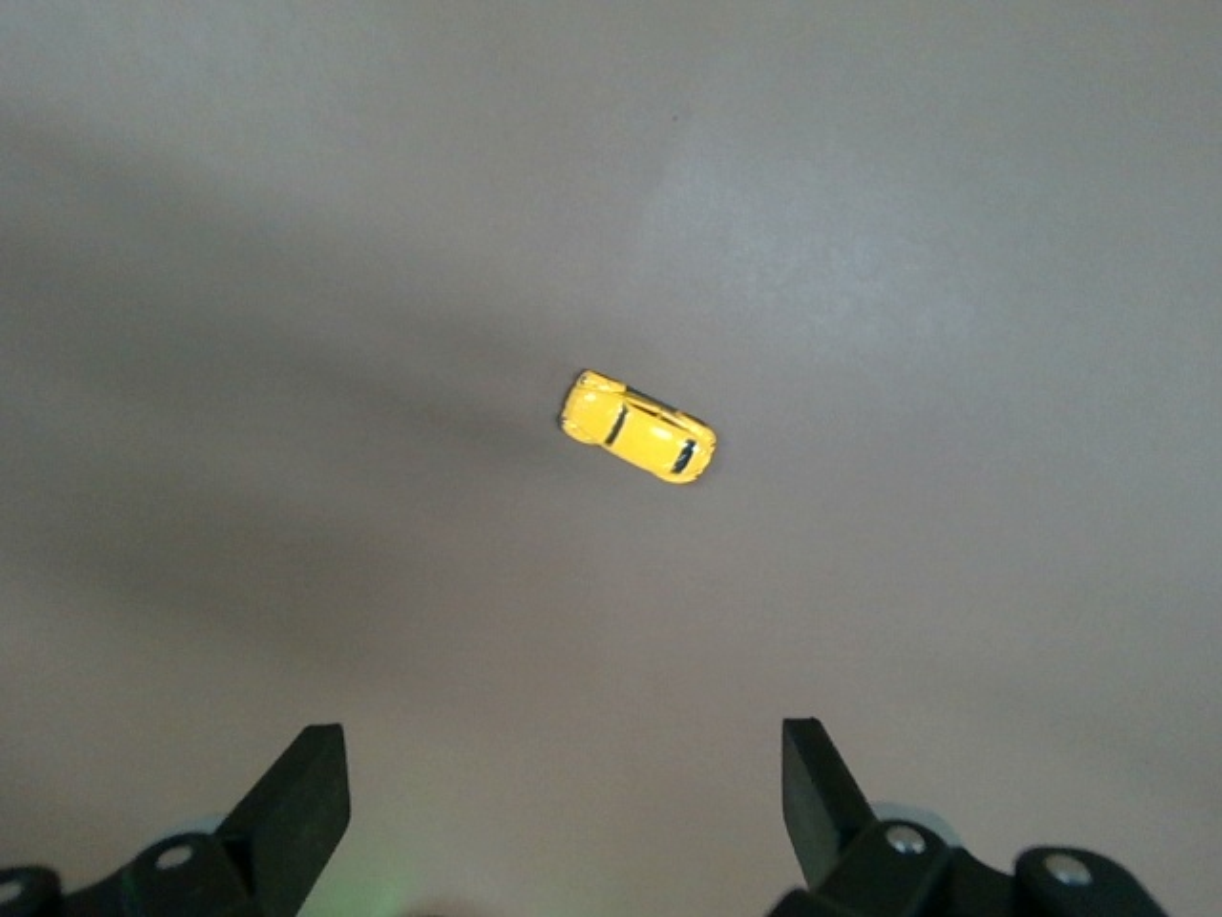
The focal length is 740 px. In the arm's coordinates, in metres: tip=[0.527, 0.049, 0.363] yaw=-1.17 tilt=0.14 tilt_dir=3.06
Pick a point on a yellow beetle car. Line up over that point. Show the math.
Yellow beetle car: at (655, 438)
Going straight down, the gripper lands at: (626, 433)
Gap right in the image ≈ 0.019 m
Gap up in the image ≈ -0.003 m
Image right, in the arm's axes = (cos(yaw), sin(yaw)) = (cos(-1.17), sin(-1.17)) = (0.390, -0.921)
Image up, in the arm's axes = (-sin(yaw), cos(yaw)) = (0.921, 0.390)
Move = gap right × image right + gap up × image up = 0.019 × (0.390, -0.921) + (-0.003) × (0.921, 0.390) = (0.005, -0.019) m
Goal = tip + move = (0.527, 0.049) + (0.005, -0.019) = (0.532, 0.030) m
Distance to move = √(0.005² + (-0.019)²) = 0.01965 m
Lined up to begin with (within 0.02 m)? 0.01965 < 0.02, so yes
